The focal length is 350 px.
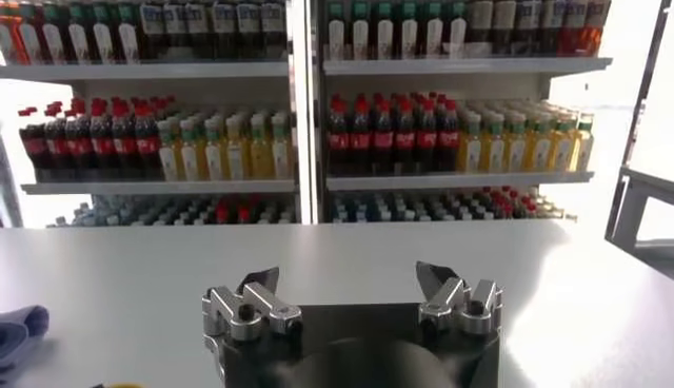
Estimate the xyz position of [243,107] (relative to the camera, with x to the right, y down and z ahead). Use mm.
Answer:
(-381, -356, 1360)

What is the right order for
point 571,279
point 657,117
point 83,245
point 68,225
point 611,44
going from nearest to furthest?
point 571,279, point 83,245, point 68,225, point 611,44, point 657,117

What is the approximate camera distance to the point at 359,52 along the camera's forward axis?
41.82 inches

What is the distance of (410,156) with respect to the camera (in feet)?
3.706

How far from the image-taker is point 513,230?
1.888 ft

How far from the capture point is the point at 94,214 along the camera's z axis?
126.5cm

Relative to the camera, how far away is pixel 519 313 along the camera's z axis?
381mm

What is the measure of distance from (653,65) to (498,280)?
3.123 ft

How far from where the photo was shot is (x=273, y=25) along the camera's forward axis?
104.1 centimetres

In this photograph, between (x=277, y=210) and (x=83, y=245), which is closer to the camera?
(x=83, y=245)

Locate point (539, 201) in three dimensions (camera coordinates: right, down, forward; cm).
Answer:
(73.4, 1.3, 128.4)

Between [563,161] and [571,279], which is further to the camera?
[563,161]

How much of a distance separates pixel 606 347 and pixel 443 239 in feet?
0.814

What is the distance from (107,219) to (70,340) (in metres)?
0.982

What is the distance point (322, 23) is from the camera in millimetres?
1012

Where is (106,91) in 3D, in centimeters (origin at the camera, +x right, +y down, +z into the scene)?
(-93.9, -42.8, 138.6)

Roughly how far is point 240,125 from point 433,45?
64.8 centimetres

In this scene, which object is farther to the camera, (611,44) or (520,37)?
(611,44)

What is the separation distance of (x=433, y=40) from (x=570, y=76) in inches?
22.81

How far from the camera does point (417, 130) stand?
3.645 ft

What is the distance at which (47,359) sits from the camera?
1.069 ft

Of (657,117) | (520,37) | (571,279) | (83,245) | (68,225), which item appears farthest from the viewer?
(657,117)

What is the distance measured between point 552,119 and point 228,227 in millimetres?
1049
